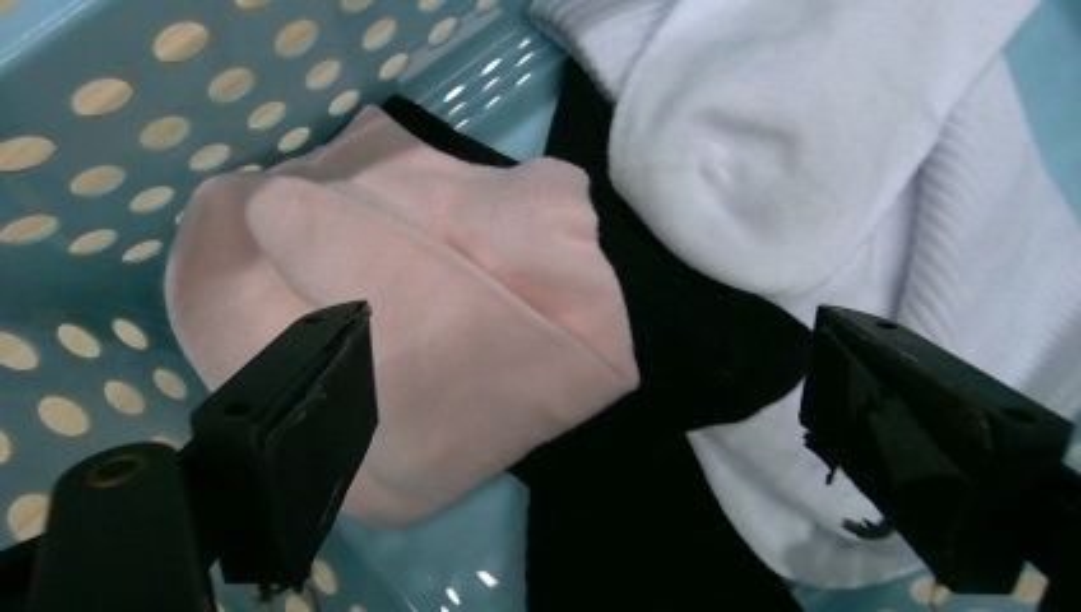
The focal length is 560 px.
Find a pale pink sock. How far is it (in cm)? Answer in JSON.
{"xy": [421, 317], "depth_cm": 12.2}
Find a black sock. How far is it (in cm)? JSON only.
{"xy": [664, 383], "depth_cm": 13.0}
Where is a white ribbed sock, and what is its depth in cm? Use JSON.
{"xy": [817, 141], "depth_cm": 13.2}
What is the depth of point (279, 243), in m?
0.12
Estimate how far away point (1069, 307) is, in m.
0.16
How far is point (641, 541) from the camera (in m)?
0.15
